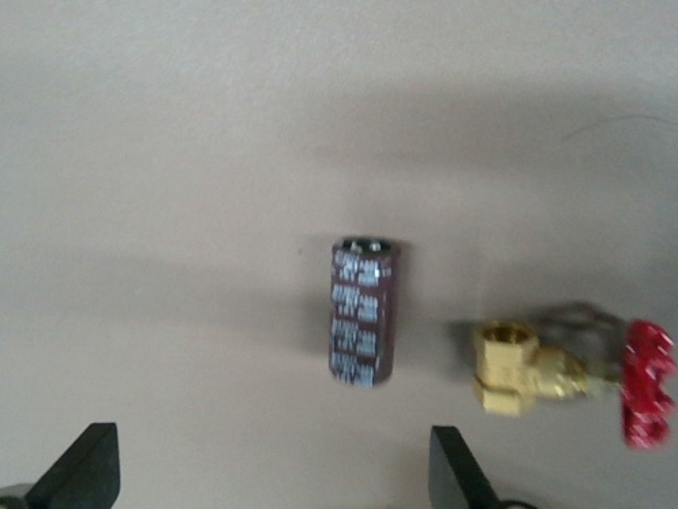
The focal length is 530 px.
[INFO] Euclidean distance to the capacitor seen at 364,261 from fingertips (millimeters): 84
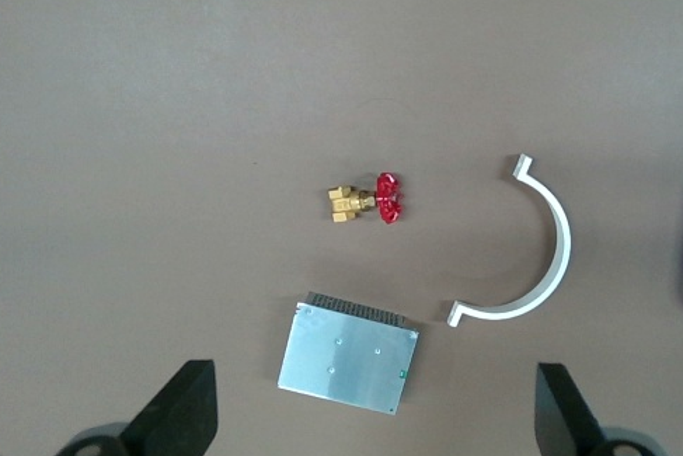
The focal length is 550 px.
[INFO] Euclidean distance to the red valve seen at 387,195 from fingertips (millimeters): 382
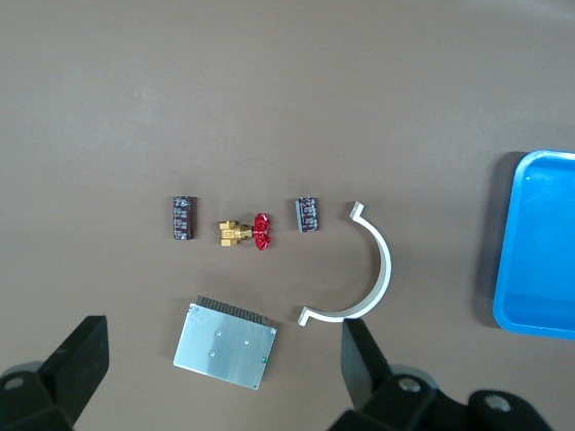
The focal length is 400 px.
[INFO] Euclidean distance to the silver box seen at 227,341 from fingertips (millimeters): 439
